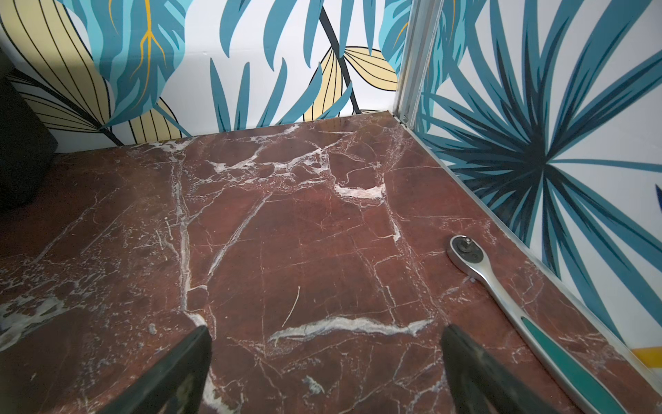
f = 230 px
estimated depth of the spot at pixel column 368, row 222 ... 26 cm
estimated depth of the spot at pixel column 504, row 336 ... 18 cm
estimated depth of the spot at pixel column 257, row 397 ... 16 cm
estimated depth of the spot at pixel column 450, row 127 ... 39 cm
